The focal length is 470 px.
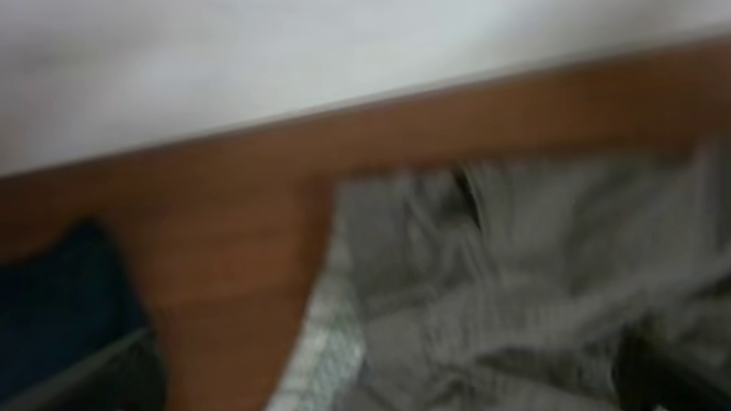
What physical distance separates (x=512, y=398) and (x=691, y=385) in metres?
0.268

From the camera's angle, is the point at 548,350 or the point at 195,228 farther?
the point at 195,228

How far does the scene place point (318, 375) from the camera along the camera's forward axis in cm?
33.6

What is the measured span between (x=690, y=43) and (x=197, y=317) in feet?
1.566

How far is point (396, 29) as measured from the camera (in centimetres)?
34.5

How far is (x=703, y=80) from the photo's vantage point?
1.231 ft

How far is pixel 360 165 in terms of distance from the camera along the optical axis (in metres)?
0.393

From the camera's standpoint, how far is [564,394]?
12.13 inches

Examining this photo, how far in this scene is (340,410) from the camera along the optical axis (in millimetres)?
326

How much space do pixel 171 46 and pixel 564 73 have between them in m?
0.319

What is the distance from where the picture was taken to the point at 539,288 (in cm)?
33.5

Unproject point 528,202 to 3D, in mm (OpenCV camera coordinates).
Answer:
(128, -2, 360)

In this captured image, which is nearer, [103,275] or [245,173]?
[103,275]

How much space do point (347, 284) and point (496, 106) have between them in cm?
19.7

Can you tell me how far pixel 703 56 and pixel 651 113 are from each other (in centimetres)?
8.0

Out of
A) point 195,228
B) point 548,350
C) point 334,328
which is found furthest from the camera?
point 195,228

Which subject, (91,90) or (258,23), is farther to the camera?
(91,90)

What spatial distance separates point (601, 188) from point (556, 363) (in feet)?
0.457

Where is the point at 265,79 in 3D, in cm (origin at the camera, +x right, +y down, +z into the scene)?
(-8.0, -10.1, 37.5)

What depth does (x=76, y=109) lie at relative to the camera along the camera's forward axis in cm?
37.5

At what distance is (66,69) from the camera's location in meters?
0.335

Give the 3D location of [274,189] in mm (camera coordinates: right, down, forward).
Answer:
(-76, -14, 396)

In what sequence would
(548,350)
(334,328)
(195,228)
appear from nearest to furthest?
(548,350) < (334,328) < (195,228)
